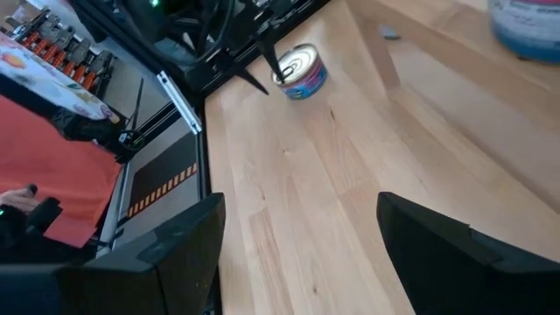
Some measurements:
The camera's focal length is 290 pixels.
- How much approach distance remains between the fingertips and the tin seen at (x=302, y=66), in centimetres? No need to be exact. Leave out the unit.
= 37
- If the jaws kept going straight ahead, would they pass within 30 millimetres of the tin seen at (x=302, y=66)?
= Nope.
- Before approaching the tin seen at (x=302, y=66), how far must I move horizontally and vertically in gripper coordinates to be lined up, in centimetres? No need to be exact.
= 3 to the right, 3 up
